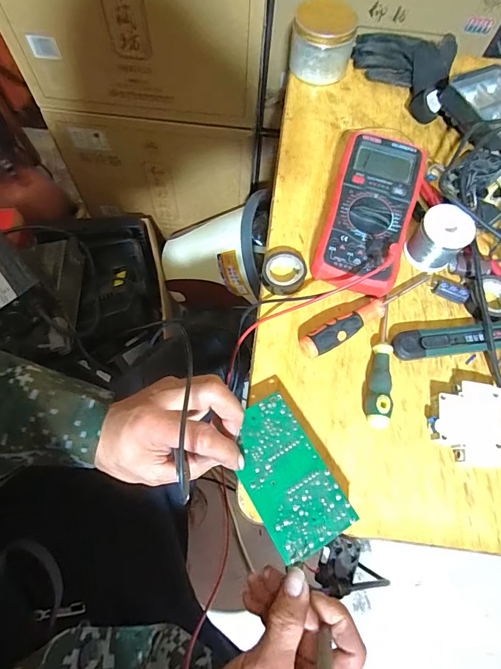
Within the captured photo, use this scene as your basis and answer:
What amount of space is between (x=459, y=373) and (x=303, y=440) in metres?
0.185

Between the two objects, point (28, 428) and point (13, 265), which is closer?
point (28, 428)

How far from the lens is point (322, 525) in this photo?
12.10 inches

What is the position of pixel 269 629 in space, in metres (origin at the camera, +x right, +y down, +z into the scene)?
(0.013, 0.207, 0.268)

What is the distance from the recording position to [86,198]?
861 millimetres

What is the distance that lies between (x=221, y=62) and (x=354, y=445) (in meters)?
0.576

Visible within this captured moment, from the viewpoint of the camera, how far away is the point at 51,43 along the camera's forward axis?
1.824ft

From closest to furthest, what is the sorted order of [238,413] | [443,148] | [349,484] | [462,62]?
[238,413]
[349,484]
[443,148]
[462,62]

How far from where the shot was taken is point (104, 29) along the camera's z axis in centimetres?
53.4

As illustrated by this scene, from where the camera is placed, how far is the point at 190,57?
57.0 centimetres

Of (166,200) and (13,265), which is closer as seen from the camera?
(13,265)

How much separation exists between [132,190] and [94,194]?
92mm

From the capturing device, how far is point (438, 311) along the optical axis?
0.414 m

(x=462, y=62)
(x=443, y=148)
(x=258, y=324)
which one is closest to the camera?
(x=258, y=324)

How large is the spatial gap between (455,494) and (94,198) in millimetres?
867

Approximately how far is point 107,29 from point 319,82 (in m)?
0.307

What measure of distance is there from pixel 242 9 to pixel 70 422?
56.6 cm

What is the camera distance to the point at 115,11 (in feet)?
1.678

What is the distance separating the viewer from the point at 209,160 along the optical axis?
2.456ft

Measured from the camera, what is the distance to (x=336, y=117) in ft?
1.686

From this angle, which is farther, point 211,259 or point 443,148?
point 211,259

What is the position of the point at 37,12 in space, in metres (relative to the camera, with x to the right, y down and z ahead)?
(-0.291, -0.439, 0.521)

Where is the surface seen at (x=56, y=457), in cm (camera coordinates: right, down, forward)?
(-16.9, 10.7, 33.0)
